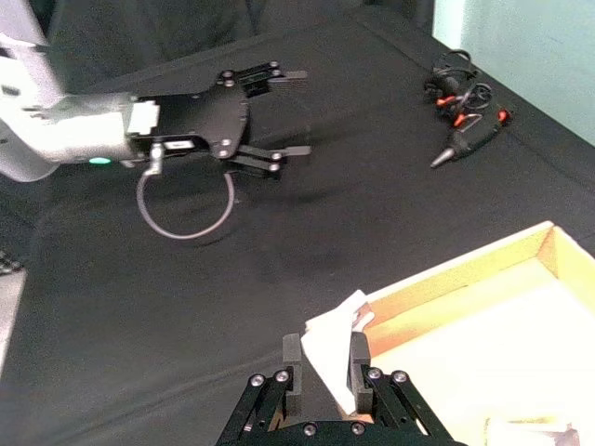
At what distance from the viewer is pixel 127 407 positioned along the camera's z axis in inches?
10.83

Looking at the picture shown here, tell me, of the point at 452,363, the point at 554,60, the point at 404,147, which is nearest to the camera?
the point at 452,363

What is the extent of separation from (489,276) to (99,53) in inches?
30.40

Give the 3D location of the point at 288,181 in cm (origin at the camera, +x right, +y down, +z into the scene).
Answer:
(-0.9, -4.6, 40.3)

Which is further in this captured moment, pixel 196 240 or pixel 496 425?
pixel 196 240

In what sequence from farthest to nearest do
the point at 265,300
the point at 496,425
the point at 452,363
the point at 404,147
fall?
the point at 404,147 → the point at 265,300 → the point at 452,363 → the point at 496,425

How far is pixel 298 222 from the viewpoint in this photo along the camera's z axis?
36.5 cm

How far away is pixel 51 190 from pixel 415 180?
0.442 m

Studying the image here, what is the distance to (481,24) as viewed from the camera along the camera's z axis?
841mm

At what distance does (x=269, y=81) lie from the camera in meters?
0.318

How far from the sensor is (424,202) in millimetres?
358

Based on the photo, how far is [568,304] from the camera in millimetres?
271

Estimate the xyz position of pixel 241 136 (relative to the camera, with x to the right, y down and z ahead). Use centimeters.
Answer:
(-4.5, -7.0, 29.3)

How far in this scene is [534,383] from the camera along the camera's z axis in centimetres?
24.2

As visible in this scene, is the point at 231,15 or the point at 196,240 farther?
the point at 231,15

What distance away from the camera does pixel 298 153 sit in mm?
288

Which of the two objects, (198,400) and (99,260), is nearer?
(198,400)

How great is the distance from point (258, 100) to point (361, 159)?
19.7 centimetres

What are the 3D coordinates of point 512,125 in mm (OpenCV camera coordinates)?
(241, -110, 406)

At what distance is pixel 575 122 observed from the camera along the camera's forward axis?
2.260 ft

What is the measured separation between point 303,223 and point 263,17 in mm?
559

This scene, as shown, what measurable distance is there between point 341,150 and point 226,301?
0.216 metres

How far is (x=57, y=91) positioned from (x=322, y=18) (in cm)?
52.5
